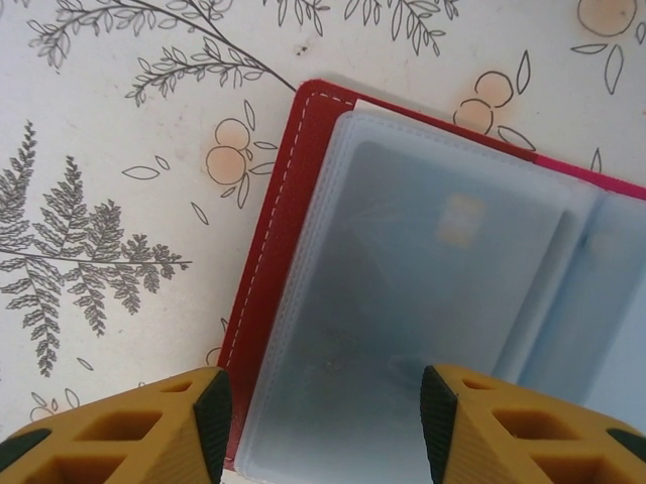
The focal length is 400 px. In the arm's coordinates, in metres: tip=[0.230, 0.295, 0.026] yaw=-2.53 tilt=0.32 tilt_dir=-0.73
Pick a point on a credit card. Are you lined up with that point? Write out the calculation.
Credit card: pixel (444, 262)
Spot straight below the gripper: (328, 373)
Offset right in the image ≈ 0.027 m
Offset up in the image ≈ 0.028 m
Image right, in the arm's axes = (cos(yaw), sin(yaw)) = (cos(-2.53), sin(-2.53)) = (-0.819, -0.574)
Image up, in the arm's axes = (-sin(yaw), cos(yaw)) = (0.574, -0.819)
Move = offset right * image right + offset up * image up = 0.027 * (-0.819, -0.574) + 0.028 * (0.574, -0.819) = (-0.006, -0.038) m
New position = tip + move = (0.230, 0.295) + (-0.006, -0.038) = (0.224, 0.257) m
Distance to move = sqrt((-0.006)^2 + (-0.038)^2) = 0.038 m
Lined up (within 0.02 m)? 0.038 >= 0.02, so no
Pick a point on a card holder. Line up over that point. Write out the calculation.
Card holder: pixel (264, 273)
Spot straight below the gripper: (328, 373)
Offset right in the image ≈ -0.017 m
Offset up in the image ≈ 0.025 m
Image right, in the arm's axes = (cos(yaw), sin(yaw)) = (cos(-2.53), sin(-2.53)) = (-0.819, -0.574)
Image up, in the arm's axes = (-sin(yaw), cos(yaw)) = (0.574, -0.819)
Move = offset right * image right + offset up * image up = -0.017 * (-0.819, -0.574) + 0.025 * (0.574, -0.819) = (0.028, -0.011) m
New position = tip + move = (0.230, 0.295) + (0.028, -0.011) = (0.258, 0.284) m
Distance to move = sqrt(0.028^2 + (-0.011)^2) = 0.030 m
Lined up already (within 0.02 m)? 0.030 >= 0.02, so no
